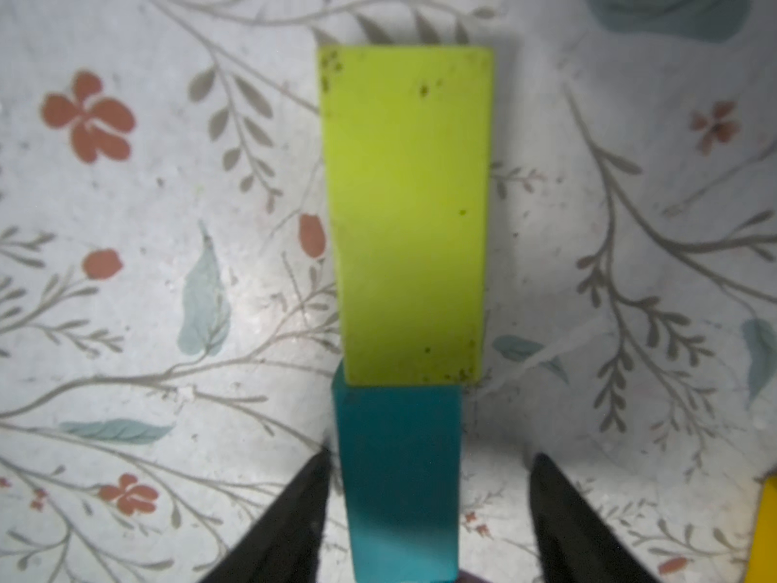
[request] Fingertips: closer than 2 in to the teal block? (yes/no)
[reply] Yes
